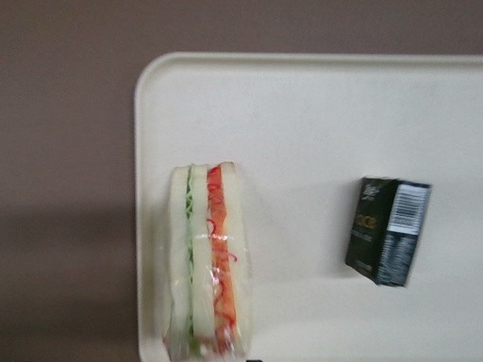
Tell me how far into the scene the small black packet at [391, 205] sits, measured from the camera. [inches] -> 9.7 in
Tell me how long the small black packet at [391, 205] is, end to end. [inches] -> 2.8 in
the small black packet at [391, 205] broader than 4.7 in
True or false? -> false
